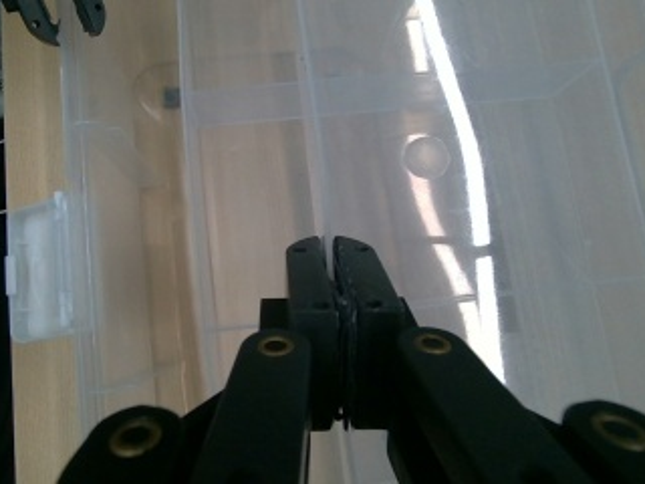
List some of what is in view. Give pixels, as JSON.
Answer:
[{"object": "lid", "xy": [311, 122]}]

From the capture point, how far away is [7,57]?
0.295m

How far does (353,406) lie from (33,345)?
0.268 metres

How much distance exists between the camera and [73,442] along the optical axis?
0.857ft

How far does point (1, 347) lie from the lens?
302mm

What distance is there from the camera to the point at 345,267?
94 millimetres

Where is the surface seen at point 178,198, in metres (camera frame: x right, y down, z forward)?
(-0.100, -0.030, 0.295)

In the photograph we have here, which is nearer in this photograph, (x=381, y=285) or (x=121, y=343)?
(x=381, y=285)

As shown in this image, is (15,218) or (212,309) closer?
(15,218)

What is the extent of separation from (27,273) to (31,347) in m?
0.084

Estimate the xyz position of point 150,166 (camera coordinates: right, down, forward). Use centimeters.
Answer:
(-12.0, -5.3, 29.6)

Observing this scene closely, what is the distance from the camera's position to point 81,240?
0.629ft

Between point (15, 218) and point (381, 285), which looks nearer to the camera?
point (381, 285)

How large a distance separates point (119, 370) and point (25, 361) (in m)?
0.060

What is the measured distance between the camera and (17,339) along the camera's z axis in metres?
0.202

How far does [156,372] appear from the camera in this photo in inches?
10.82

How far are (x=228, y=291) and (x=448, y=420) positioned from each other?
24.7 centimetres

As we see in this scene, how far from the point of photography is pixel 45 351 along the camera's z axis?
26.7 cm
